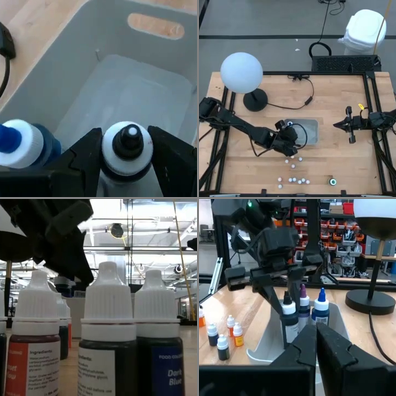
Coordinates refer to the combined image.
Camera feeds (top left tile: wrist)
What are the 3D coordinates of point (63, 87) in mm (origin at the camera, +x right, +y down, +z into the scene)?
(-37, -12, 189)

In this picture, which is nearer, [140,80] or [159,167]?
[159,167]

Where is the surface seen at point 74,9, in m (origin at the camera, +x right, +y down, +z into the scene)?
(-0.041, -0.151, 0.304)

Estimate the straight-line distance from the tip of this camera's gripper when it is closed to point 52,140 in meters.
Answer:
0.047

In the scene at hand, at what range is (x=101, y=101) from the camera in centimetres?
21.3

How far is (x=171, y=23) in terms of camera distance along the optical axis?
25.4 cm

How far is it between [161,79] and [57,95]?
0.124 meters

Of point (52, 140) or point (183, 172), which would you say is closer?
point (183, 172)

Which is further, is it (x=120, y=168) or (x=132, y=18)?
(x=132, y=18)

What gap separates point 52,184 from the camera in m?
0.036

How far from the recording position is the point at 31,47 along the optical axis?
277mm

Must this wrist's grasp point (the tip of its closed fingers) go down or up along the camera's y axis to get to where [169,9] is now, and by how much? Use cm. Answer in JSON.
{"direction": "up", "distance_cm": 9.8}

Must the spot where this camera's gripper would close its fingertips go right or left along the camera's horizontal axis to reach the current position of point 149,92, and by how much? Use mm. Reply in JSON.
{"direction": "right", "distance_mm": 45}

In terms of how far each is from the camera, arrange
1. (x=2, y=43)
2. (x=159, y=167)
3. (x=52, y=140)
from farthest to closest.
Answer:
(x=2, y=43), (x=52, y=140), (x=159, y=167)

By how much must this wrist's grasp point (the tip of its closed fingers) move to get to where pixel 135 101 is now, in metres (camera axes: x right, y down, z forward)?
(0.028, -0.017, 0.098)

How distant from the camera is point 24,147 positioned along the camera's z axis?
0.320 feet

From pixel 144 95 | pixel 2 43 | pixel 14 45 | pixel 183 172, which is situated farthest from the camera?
pixel 14 45

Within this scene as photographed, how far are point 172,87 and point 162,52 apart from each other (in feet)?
0.141

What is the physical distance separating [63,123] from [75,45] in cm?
8.9

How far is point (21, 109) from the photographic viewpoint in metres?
0.147

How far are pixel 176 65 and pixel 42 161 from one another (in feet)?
0.562

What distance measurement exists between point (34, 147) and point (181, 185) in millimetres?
76

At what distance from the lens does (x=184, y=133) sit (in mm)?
169

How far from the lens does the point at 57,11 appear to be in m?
0.307

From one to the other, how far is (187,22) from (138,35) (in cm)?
5.4

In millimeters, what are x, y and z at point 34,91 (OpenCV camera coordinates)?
(-54, -6, 153)

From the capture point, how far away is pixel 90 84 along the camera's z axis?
0.742 ft
